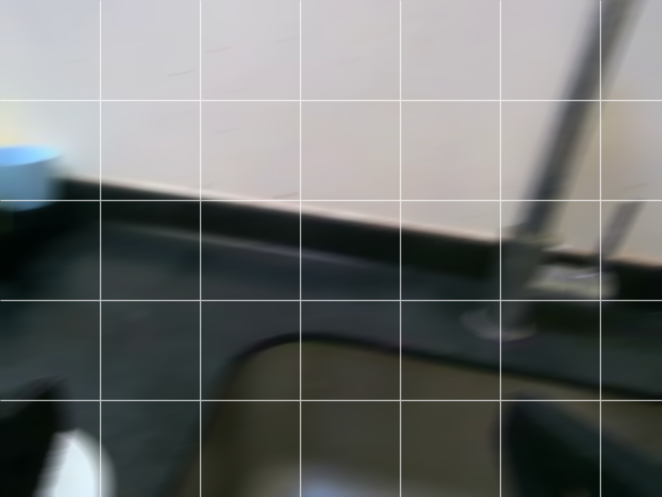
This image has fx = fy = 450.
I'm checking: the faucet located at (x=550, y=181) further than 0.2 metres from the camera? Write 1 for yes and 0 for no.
1
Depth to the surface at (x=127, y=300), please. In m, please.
approximately 0.385 metres
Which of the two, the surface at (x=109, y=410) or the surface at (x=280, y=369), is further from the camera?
the surface at (x=280, y=369)
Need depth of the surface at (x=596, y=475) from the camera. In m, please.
approximately 0.072 metres
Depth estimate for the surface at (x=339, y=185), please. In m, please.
approximately 0.501 metres
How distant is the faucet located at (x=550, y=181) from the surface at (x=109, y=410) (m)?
approximately 0.358 metres
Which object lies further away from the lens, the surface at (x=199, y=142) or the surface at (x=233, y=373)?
the surface at (x=199, y=142)
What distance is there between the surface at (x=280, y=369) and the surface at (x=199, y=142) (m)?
approximately 0.273 metres
